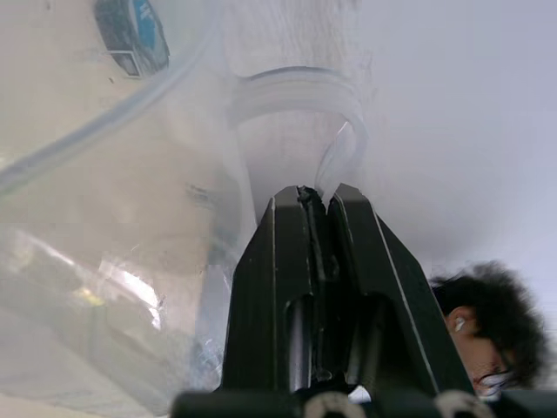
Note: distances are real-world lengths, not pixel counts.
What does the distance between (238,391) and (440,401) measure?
0.034 metres

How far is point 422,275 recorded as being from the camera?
0.063 meters

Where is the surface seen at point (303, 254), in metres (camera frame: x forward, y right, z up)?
(0.062, 0.004, -0.009)

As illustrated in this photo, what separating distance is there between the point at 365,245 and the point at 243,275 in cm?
2.3

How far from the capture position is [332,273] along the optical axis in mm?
63

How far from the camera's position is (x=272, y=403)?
0.178 feet

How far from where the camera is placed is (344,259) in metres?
0.063

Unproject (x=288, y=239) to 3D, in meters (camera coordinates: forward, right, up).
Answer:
(0.064, 0.002, -0.006)

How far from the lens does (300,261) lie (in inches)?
2.40

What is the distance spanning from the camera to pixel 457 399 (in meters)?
0.056

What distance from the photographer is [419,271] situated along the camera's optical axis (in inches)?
2.49

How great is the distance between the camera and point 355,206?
0.237ft

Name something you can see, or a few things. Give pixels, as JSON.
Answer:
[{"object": "person", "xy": [487, 323]}]
